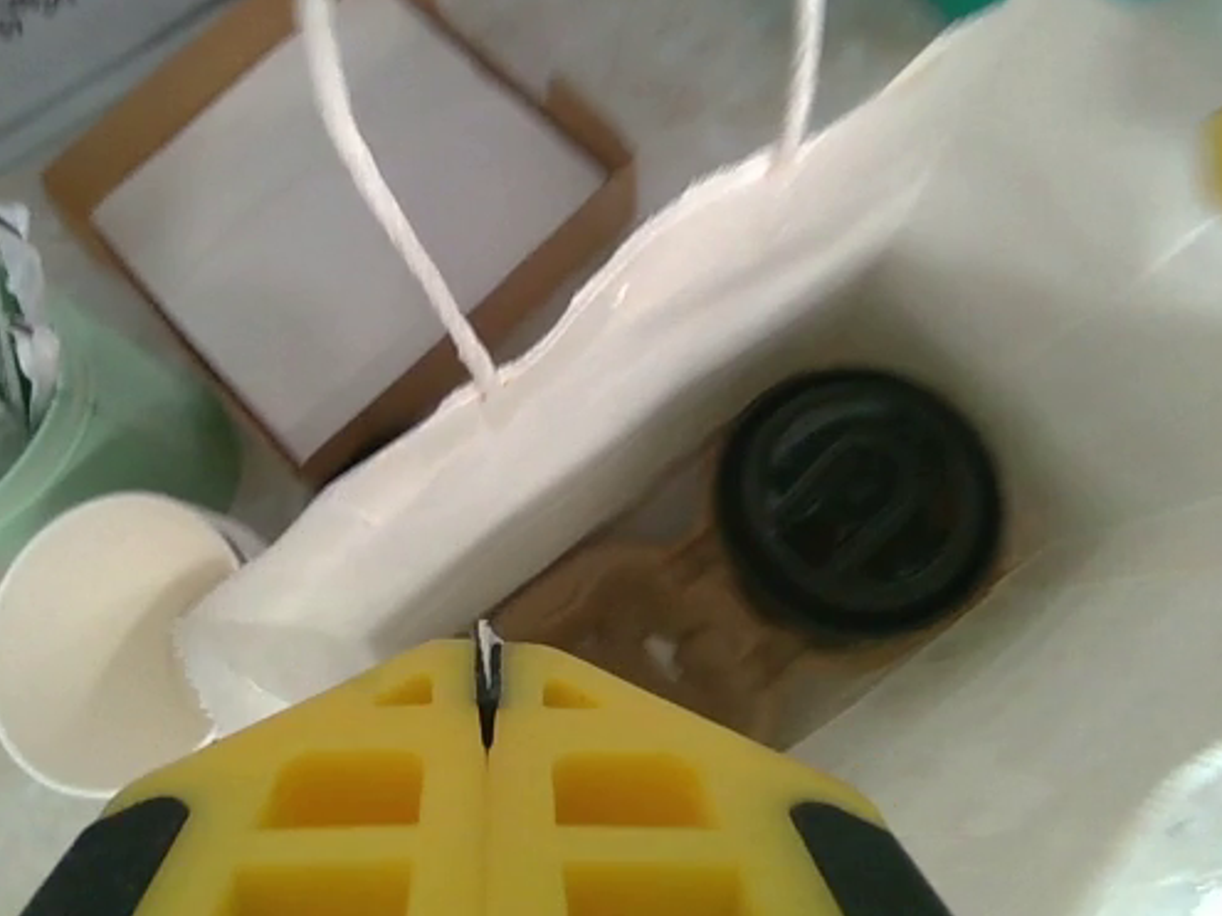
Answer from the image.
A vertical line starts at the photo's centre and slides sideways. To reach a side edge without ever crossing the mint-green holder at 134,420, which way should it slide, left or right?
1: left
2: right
2
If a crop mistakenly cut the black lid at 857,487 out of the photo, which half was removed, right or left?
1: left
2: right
2
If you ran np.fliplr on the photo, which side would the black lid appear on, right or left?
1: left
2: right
1
